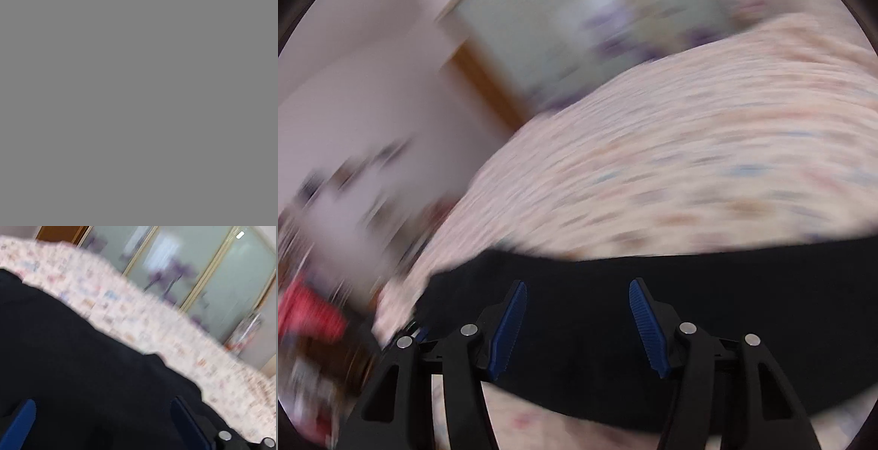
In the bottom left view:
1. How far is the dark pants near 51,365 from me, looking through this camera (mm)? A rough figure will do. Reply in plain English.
143 mm.
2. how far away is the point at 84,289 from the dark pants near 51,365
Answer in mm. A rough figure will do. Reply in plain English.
They're about 379 mm apart.
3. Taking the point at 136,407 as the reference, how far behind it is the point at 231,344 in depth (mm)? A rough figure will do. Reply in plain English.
1889 mm.
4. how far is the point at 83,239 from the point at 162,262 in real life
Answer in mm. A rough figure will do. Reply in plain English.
It's about 1058 mm.
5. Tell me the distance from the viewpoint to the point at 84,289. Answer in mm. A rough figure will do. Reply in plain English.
About 478 mm.
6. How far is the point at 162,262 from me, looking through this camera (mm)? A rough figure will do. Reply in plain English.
The point at 162,262 sits about 2072 mm away.
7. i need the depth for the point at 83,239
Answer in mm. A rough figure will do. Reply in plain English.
2019 mm from the camera.
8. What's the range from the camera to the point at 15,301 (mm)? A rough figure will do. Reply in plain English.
It's roughly 171 mm from the lens.
